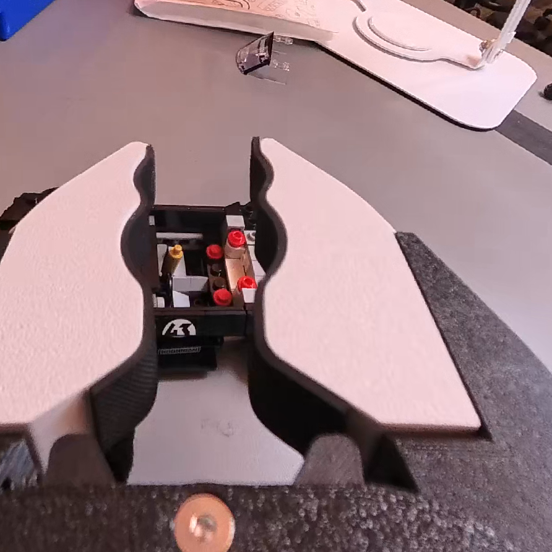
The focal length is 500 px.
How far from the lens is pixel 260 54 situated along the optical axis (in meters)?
0.346

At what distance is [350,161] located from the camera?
319mm

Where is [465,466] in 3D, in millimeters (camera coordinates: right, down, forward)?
(21, 21, 68)

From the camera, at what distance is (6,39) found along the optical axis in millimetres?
291

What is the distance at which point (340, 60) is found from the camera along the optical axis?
0.397 metres

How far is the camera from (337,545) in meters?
0.056

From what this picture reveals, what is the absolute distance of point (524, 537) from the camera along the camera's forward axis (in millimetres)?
63

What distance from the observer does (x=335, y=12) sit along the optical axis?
17.41 inches

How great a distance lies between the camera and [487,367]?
0.078 m

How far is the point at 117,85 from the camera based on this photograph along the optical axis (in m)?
0.299
